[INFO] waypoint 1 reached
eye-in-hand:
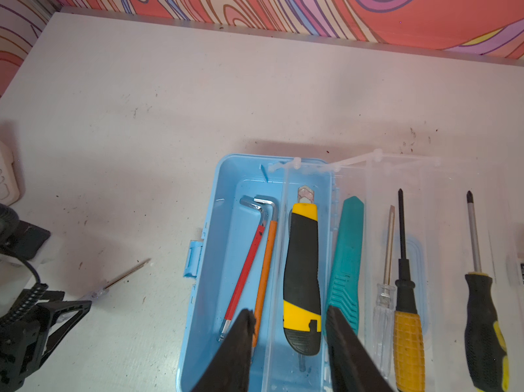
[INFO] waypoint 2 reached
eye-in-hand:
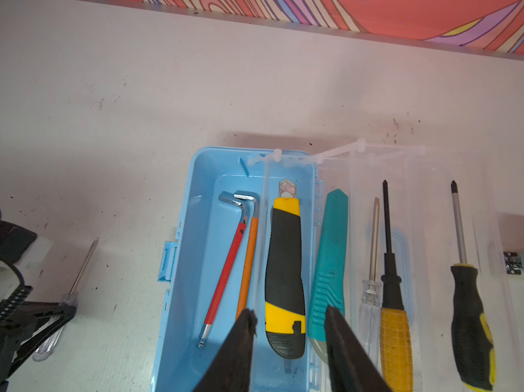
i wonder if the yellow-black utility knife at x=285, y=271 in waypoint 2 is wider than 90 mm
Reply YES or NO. NO
